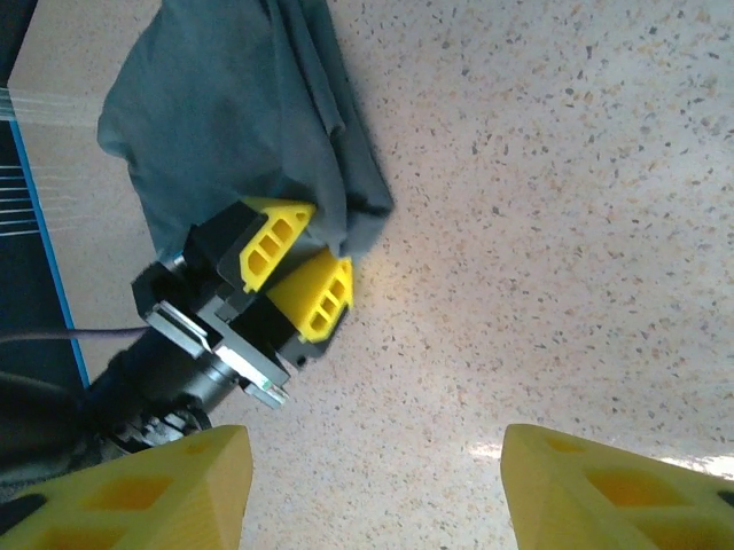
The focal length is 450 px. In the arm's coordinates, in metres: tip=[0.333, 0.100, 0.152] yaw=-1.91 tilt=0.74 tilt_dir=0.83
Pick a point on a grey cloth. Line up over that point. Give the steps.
Grey cloth: at (231, 103)
Where the gripper would land: (577, 309)
Error right in the picture ≈ -0.190 m
Error up in the picture ≈ 0.106 m
Picture right, in the arm's axes = (cos(yaw), sin(yaw)) = (cos(-1.91), sin(-1.91)) = (-0.333, -0.943)
Picture up, in the arm's axes = (-sin(yaw), cos(yaw)) = (0.943, -0.333)
Move = error right × picture right + error up × picture up = -0.190 × (-0.333, -0.943) + 0.106 × (0.943, -0.333) = (0.163, 0.144) m
Target = tip + move = (0.333, 0.100) + (0.163, 0.144) = (0.496, 0.244) m
Length of the move = √(0.163² + 0.144²) = 0.217 m
Already lined up (within 0.02 m)? 0.217 ≥ 0.02, so no
